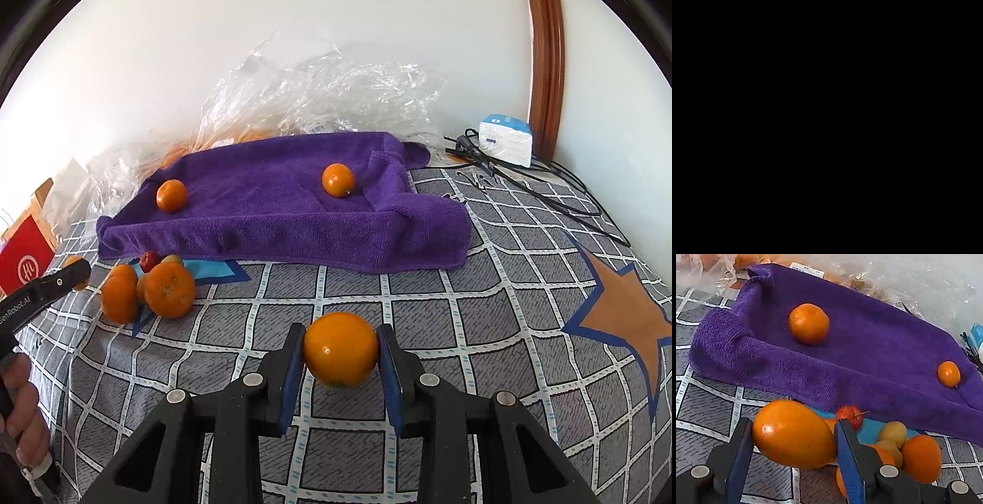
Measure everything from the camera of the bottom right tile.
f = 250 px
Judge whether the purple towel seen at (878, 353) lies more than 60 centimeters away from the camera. No
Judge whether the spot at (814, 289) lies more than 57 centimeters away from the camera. No
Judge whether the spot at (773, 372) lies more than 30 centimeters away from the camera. No
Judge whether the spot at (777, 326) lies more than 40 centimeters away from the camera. No
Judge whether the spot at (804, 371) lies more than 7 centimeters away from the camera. Yes
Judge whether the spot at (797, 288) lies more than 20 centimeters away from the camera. Yes
